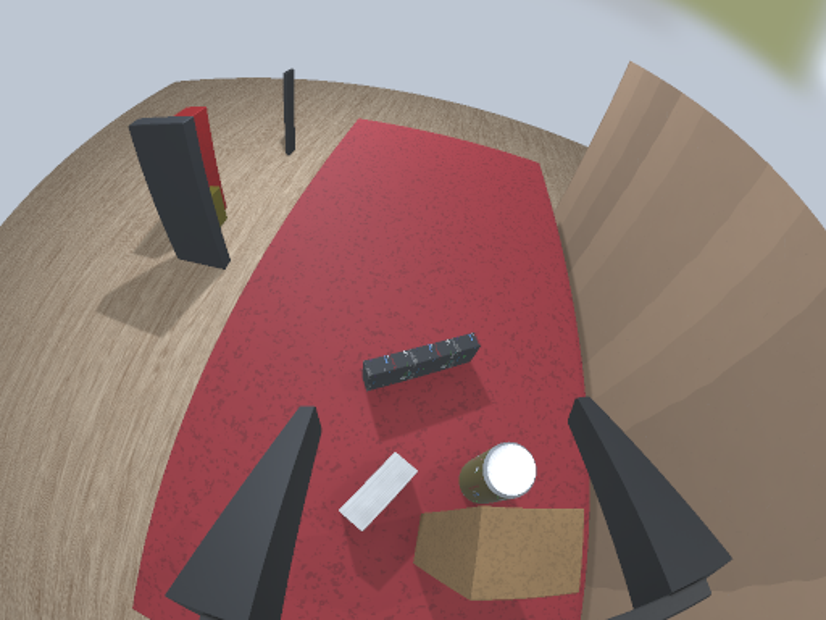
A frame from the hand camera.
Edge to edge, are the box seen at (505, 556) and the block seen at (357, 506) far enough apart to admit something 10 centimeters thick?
no
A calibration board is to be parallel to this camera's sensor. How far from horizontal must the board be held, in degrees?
37°
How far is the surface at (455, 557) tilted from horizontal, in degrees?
90°
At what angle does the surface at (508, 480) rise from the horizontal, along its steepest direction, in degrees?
0°
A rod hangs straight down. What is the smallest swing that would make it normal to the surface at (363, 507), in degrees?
0°
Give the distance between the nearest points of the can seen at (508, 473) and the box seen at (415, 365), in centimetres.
16 centimeters
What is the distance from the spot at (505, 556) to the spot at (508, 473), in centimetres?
18 centimeters
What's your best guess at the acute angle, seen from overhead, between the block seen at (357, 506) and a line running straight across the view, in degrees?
50°
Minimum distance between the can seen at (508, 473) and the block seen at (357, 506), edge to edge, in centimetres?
7 centimeters
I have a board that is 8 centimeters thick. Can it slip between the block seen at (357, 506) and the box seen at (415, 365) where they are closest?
yes
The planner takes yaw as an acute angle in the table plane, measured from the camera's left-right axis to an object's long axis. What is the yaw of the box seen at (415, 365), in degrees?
21°
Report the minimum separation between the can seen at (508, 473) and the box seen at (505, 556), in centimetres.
2 centimeters
